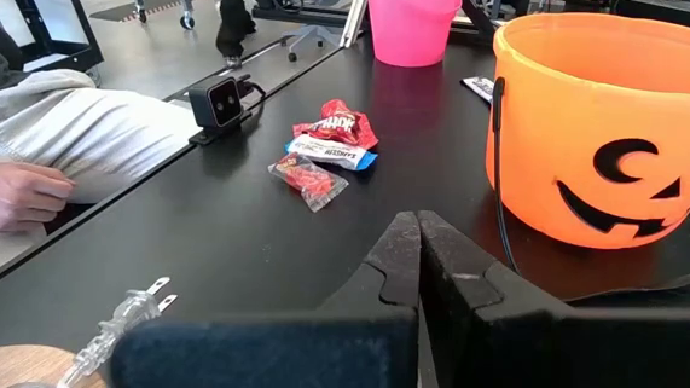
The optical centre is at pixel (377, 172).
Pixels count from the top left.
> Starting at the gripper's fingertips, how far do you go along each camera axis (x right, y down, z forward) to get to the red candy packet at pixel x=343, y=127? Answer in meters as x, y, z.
[-0.042, -0.059, 0.287]
